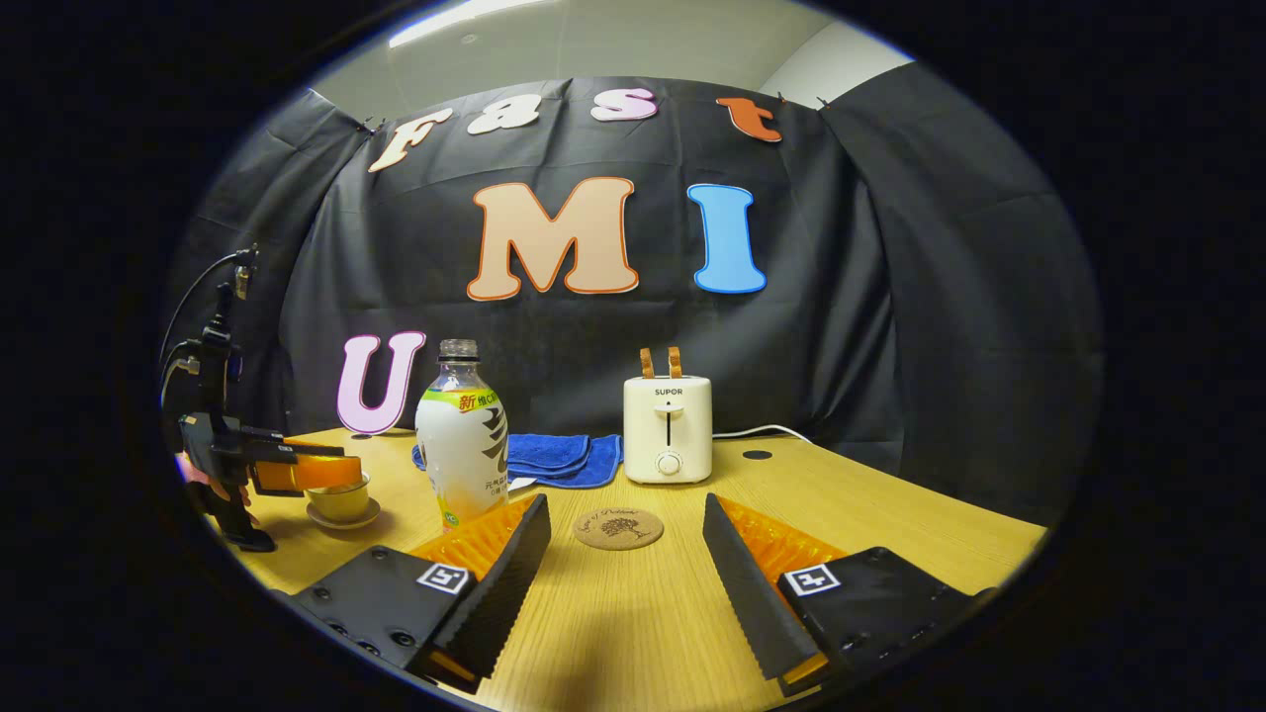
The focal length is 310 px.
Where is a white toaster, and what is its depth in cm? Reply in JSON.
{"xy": [666, 401], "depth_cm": 40.7}
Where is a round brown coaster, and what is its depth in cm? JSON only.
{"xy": [617, 527], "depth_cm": 28.4}
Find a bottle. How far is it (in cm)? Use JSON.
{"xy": [463, 426], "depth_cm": 15.8}
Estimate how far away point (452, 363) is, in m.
0.173
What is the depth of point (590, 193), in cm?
58.2
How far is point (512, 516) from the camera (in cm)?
11.6
